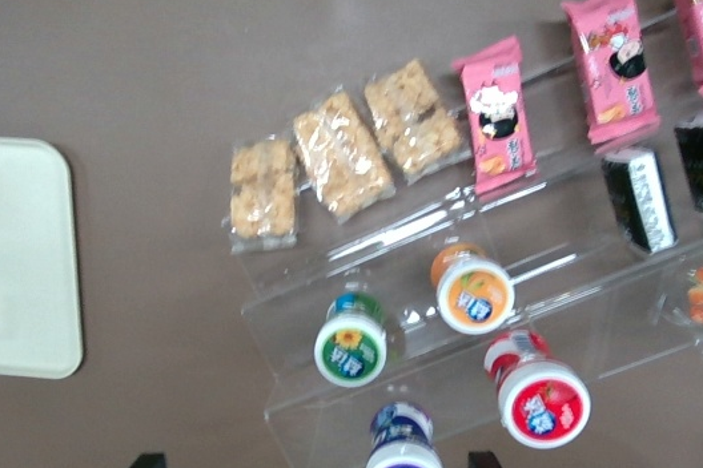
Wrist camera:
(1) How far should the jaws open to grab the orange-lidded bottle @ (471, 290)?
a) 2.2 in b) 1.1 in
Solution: a)
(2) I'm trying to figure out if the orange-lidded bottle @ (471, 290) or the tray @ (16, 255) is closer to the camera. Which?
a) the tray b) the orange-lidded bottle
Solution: b)
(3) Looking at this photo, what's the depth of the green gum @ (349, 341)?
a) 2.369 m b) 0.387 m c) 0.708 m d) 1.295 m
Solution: b)
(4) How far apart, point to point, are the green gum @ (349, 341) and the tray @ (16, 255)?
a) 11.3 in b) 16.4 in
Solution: b)
